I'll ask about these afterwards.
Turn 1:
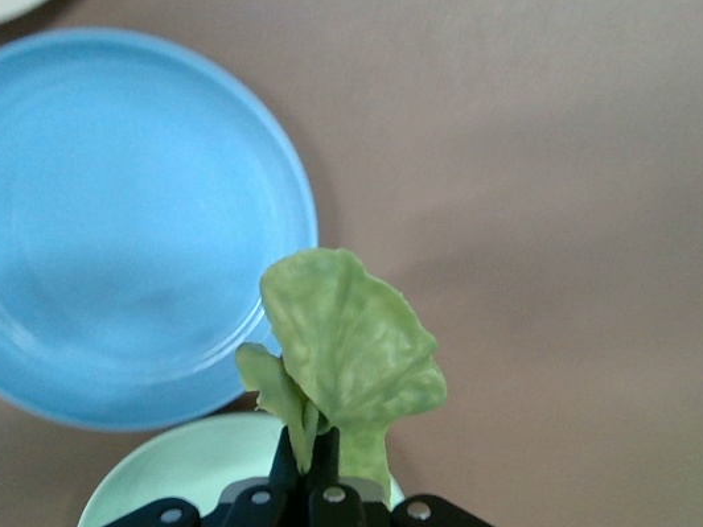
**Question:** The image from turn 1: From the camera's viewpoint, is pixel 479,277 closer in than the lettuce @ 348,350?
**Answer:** nope

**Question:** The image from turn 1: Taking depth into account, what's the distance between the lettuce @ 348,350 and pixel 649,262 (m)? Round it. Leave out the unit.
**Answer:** 0.24

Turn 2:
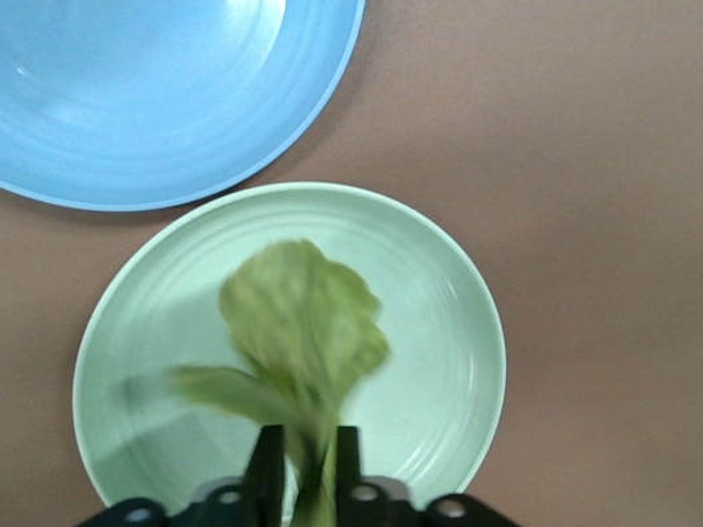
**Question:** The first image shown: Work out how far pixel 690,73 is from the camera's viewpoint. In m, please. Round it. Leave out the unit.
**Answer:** 0.29

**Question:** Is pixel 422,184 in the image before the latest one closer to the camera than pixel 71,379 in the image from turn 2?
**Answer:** nope

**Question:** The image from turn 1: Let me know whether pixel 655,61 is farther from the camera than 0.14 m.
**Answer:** yep

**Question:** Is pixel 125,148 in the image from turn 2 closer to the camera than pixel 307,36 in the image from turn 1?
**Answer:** yep

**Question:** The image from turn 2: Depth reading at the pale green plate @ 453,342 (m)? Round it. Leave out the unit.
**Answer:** 0.25

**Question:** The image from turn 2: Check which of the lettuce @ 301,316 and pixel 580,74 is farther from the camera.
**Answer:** pixel 580,74

